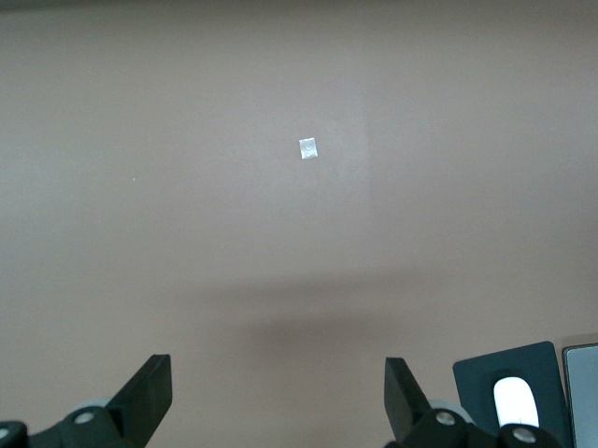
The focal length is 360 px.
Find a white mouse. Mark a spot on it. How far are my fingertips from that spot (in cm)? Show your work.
Where the fingertips would meet: at (279, 364), depth ≈ 16.4 cm
White mouse: at (514, 397), depth ≈ 55.5 cm
Forward = object depth - fingertip depth = 55.5 - 16.4 = 39.1 cm
Right of the fingertips ≈ 33.9 cm
Down from the fingertips ≈ 20.0 cm
Distance = sqrt(forward^2 + right^2 + down^2) = sqrt(39.1^2 + 33.9^2 + 20.0^2) = 55.5 cm
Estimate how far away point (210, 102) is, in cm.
55.7
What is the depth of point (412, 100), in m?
0.55
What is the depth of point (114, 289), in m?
0.58
